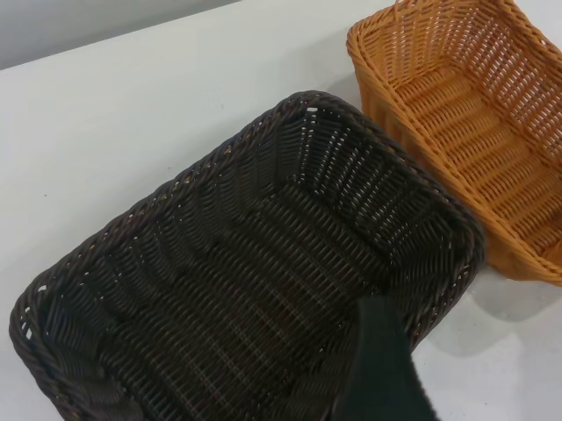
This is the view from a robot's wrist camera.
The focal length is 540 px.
Operator: How far does the black basket at (255, 289) lie from the point of view of this shot in mm?
Robot: approximately 463 mm
Operator: Using depth, how far is the black basket at (255, 289) from pixel (443, 176) in mm?
Robot: approximately 191 mm
Operator: Estimate the camera's range to pixel (340, 212). (Unit: mm)
Robot: approximately 506 mm
Operator: What is the distance between the camera and pixel (9, 85) in mm?
Robot: approximately 557 mm
Operator: Depth to pixel (69, 312), please. (Unit: mm)
Robot: approximately 376 mm
Operator: Please report the distance between the lens and pixel (443, 176). (Unit: mm)
Robot: approximately 469 mm
Operator: In this image, which is closer: pixel (432, 349) or pixel (324, 400)?
Robot: pixel (324, 400)
Operator: What's the camera's distance to pixel (262, 368) in mm?
Robot: approximately 432 mm
